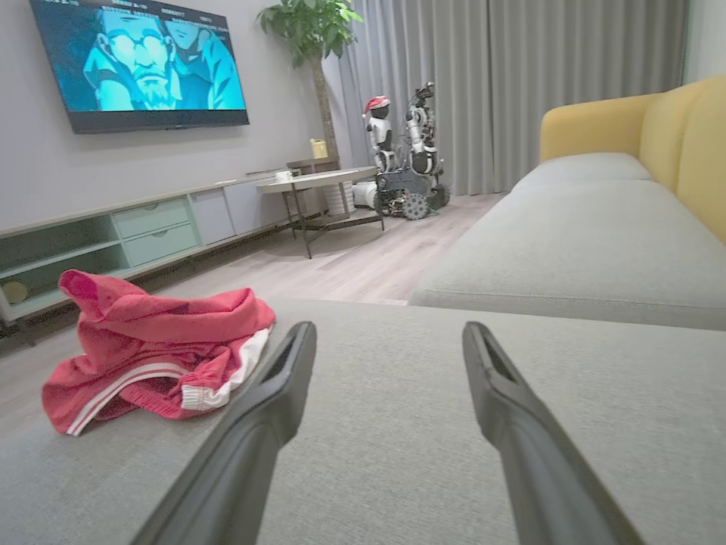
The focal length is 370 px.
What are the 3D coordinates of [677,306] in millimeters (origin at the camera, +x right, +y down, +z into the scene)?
(449, 47, 496)

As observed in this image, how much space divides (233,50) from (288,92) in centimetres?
57.8

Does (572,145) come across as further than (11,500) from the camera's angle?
Yes

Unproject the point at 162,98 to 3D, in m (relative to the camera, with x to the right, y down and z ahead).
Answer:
(-1.211, -1.051, 2.401)

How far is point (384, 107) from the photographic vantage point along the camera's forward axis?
359.6cm

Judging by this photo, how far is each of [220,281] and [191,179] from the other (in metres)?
0.903

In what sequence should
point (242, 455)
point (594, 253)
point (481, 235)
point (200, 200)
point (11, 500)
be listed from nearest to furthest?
point (242, 455)
point (11, 500)
point (594, 253)
point (481, 235)
point (200, 200)

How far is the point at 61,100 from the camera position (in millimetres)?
1998

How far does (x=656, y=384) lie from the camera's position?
0.934ft

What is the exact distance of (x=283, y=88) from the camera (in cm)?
331.5

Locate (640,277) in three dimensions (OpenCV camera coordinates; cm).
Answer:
(43.4, 0.7, 55.5)

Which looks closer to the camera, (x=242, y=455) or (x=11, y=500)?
(x=242, y=455)

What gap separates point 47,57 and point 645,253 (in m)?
2.645

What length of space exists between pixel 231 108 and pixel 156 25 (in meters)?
0.626

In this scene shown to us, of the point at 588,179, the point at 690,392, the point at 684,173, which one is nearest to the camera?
the point at 690,392

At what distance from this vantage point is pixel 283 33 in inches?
125.67

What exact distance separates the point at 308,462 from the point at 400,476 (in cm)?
7.4

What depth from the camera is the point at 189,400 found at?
13.40 inches

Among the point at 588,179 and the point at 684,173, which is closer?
the point at 684,173

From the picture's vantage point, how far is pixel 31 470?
1.126ft

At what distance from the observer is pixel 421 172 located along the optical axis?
303.7 cm

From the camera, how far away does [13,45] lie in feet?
5.956

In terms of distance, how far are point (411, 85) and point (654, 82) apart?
199.8 centimetres
